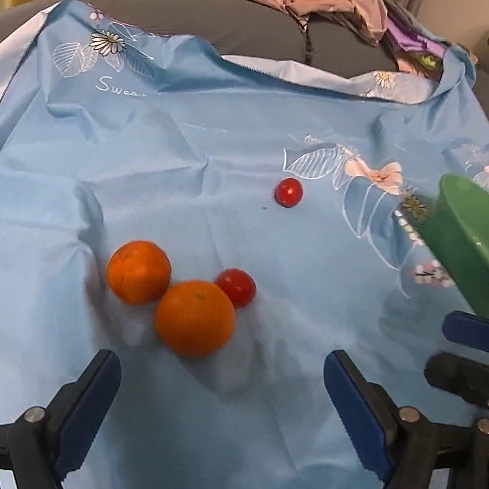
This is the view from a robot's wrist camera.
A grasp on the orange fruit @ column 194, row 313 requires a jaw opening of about 43 mm.
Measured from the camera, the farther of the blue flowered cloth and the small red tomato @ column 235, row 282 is the blue flowered cloth.
